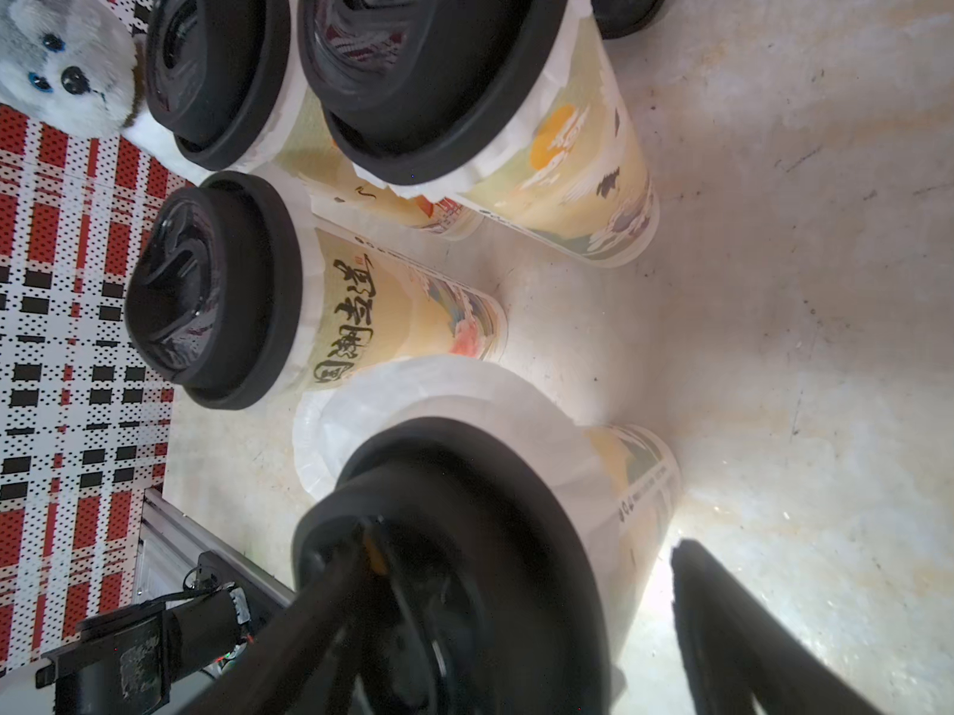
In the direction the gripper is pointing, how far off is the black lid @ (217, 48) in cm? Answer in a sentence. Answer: The fingertips would draw level with the black lid @ (217, 48) after a forward move of 12.3 cm.
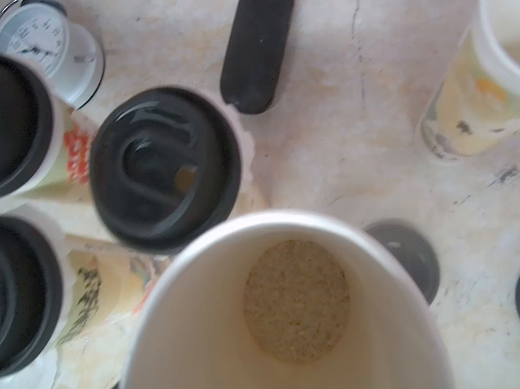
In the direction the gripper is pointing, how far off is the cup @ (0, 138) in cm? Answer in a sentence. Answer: The fingertips would draw level with the cup @ (0, 138) after a forward move of 11.5 cm.
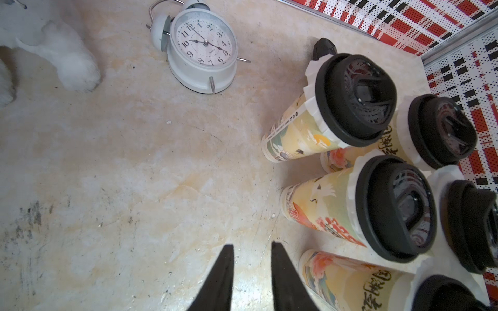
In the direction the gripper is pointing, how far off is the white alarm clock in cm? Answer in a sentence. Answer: The fingertips would draw level with the white alarm clock after a forward move of 25.8 cm.
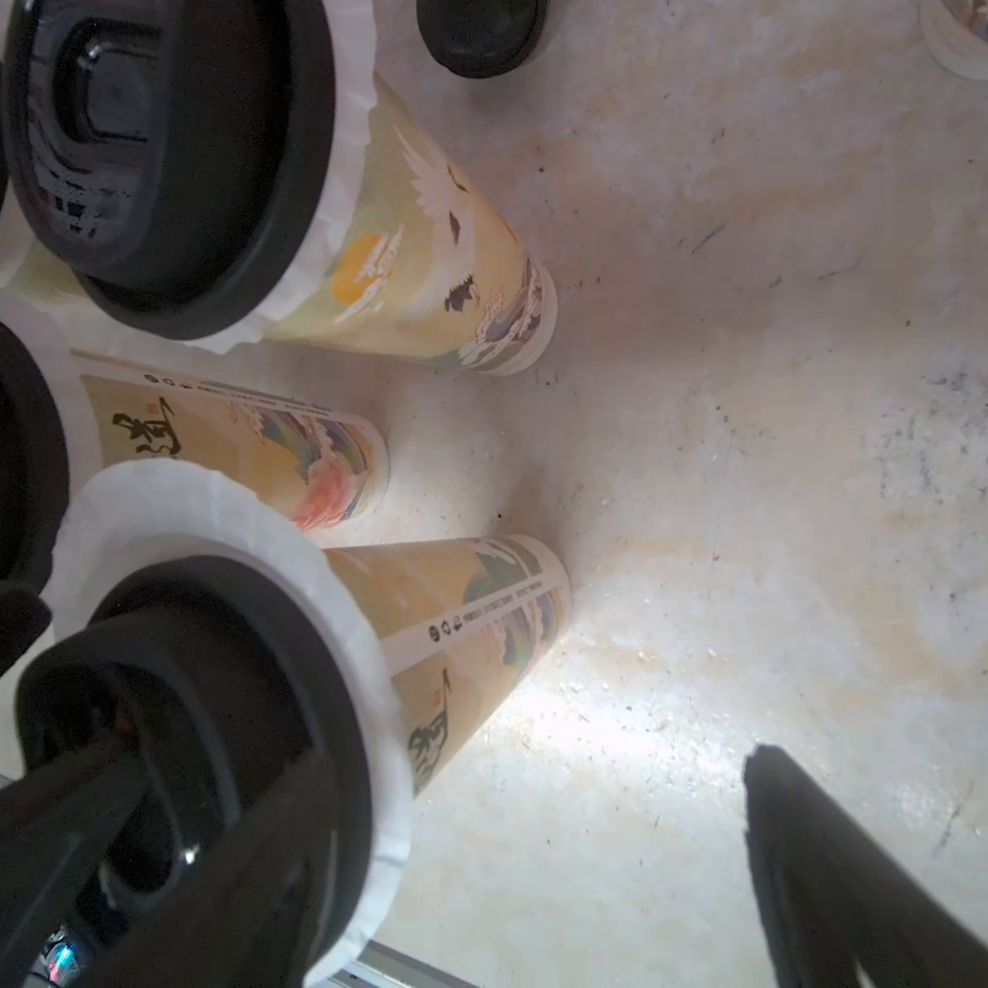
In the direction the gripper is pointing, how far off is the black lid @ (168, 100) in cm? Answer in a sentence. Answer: The fingertips would draw level with the black lid @ (168, 100) after a forward move of 5.8 cm.
